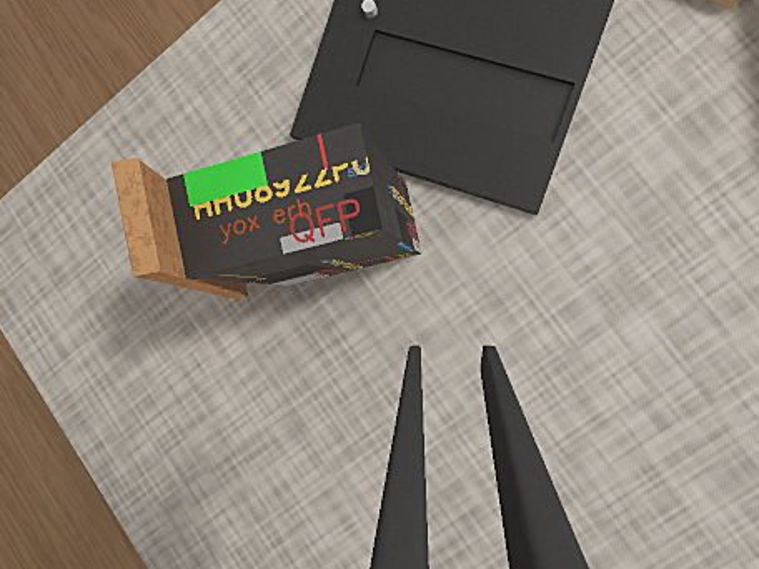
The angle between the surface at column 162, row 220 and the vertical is 15 deg.
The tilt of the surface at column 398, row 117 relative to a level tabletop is 0 deg.
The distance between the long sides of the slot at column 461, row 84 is 38 mm.
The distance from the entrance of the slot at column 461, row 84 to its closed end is 4 mm.
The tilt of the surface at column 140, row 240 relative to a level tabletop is 15 deg.
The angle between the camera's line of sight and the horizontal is 77 deg.
